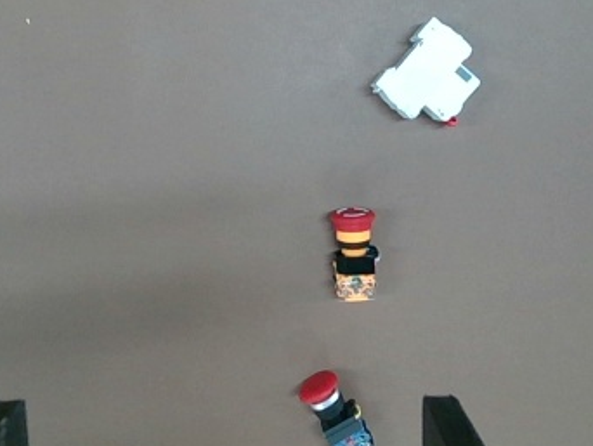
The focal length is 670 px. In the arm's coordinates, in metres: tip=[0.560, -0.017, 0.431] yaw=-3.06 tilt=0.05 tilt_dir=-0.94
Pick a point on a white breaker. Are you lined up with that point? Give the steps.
White breaker: at (425, 73)
Going straight down, the gripper lands at: (266, 198)
Gap right in the image ≈ 0.133 m
Gap up in the image ≈ 0.107 m
Image right, in the arm's axes = (cos(yaw), sin(yaw)) = (cos(-3.06), sin(-3.06)) = (-0.997, -0.082)
Image up, in the arm's axes = (-sin(yaw), cos(yaw)) = (0.082, -0.997)
Move = gap right × image right + gap up × image up = 0.133 × (-0.997, -0.082) + 0.107 × (0.082, -0.997) = (-0.124, -0.118) m
Target = tip + move = (0.560, -0.017) + (-0.124, -0.118) = (0.436, -0.135) m
Length of the move = √((-0.124)² + (-0.118)²) = 0.171 m
Lined up (within 0.02 m)? 0.171 ≥ 0.02, so no
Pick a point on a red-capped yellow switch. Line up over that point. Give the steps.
Red-capped yellow switch: at (352, 252)
Going straight down, the gripper lands at: (266, 198)
Gap right in the image ≈ 0.074 m
Gap up in the image ≈ -0.044 m
Image right, in the arm's axes = (cos(yaw), sin(yaw)) = (cos(-3.06), sin(-3.06)) = (-0.997, -0.082)
Image up, in the arm's axes = (-sin(yaw), cos(yaw)) = (0.082, -0.997)
Move = gap right × image right + gap up × image up = 0.074 × (-0.997, -0.082) + (-0.044) × (0.082, -0.997) = (-0.077, 0.038) m
Target = tip + move = (0.560, -0.017) + (-0.077, 0.038) = (0.483, 0.021) m
Length of the move = √((-0.077)² + 0.038²) = 0.086 m
Lined up before moving (within 0.02 m)? 0.086 ≥ 0.02, so no
